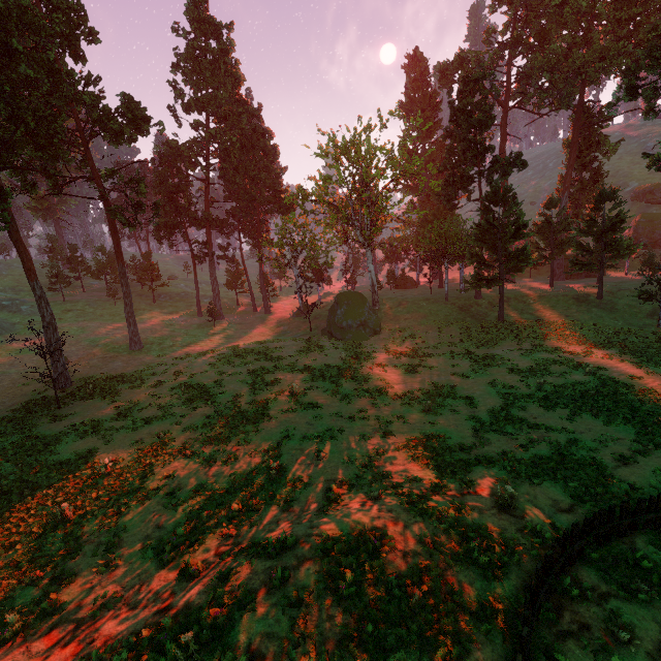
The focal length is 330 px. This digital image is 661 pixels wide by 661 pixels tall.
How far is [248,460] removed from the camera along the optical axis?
52.4ft

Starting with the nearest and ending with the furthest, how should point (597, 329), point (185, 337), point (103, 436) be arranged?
point (103, 436)
point (597, 329)
point (185, 337)

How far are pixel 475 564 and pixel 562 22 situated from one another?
194 ft

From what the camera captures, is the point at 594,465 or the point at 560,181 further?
the point at 560,181

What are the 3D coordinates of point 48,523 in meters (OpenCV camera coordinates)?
(-10.86, 7.40, 12.70)

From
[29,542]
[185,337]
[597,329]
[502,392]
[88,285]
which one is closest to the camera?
[29,542]

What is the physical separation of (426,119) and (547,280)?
3475 centimetres

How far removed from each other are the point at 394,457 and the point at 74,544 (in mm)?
12711

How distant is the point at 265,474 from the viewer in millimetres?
14766

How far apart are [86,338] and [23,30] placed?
29.5 m

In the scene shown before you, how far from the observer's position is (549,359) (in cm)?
2552

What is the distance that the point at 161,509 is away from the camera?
13117 millimetres

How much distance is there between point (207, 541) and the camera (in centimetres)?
1123

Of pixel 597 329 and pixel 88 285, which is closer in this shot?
pixel 597 329

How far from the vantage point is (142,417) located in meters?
21.0

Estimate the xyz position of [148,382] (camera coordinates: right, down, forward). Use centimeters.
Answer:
(-1494, 427, 2708)

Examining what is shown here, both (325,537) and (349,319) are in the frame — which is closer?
(325,537)

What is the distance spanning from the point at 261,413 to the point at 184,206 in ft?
127

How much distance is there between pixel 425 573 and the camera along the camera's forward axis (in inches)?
334

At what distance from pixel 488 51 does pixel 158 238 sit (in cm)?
5834

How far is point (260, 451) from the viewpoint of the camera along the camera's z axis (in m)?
16.6

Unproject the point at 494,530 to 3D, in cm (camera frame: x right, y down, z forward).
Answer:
(500, 610, 1009)

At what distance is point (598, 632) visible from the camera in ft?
25.1
